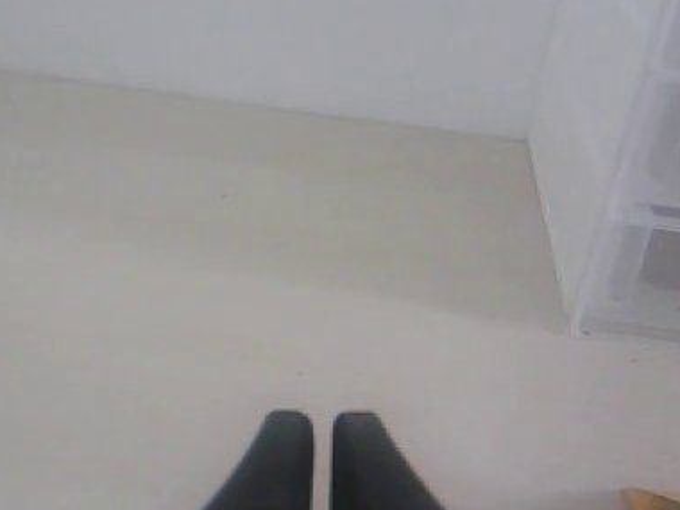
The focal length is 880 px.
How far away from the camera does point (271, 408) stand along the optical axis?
40.3cm

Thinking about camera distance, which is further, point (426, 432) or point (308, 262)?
point (308, 262)

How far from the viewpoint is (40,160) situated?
1.920 feet

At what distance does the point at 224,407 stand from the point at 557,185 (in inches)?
10.61

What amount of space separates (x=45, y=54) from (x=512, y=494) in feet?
1.662

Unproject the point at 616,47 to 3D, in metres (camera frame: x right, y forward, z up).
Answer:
(0.142, 0.457, 0.106)

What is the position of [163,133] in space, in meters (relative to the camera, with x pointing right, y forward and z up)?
(-0.128, 0.639, 0.088)

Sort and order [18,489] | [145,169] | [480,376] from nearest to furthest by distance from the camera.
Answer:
[18,489] → [480,376] → [145,169]

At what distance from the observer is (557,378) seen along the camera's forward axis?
0.442 m

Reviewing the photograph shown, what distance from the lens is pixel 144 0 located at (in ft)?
2.153

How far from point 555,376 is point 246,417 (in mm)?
159

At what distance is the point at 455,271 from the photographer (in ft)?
1.703

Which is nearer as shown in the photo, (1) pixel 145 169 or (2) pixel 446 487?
(2) pixel 446 487

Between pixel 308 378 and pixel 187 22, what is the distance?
13.66 inches

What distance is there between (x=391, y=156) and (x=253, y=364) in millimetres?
258

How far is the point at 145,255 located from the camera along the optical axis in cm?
50.2

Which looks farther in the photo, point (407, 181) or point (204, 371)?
point (407, 181)

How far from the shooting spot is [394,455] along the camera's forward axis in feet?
0.333

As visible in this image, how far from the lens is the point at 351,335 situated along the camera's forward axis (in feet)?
1.496

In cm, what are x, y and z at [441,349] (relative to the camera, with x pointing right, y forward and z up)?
(5.2, 45.3, -4.9)

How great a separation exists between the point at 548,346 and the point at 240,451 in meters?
0.179

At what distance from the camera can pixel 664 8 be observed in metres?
0.393

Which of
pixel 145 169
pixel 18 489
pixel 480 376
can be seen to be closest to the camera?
pixel 18 489
